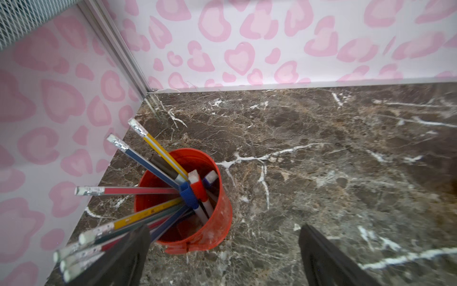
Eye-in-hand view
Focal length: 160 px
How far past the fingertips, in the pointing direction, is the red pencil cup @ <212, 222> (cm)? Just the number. 4.1
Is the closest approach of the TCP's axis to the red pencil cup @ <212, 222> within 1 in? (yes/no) no
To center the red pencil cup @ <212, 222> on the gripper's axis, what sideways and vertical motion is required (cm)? left: 1.0, then down: 4.4
